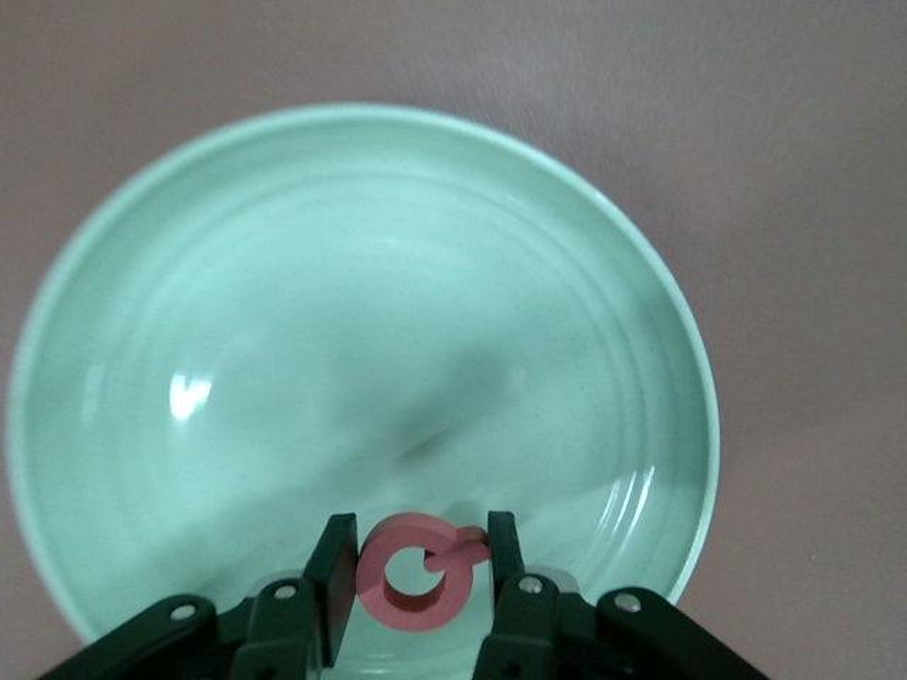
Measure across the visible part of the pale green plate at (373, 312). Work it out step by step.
Physical size ≈ 18.5 cm
Edges: (11, 386), (698, 339)
Size in pixels = √((698 - 11)² + (386 - 339)²) = 689 px
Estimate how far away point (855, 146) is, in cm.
16.3
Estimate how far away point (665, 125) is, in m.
0.161
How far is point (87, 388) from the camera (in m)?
0.161
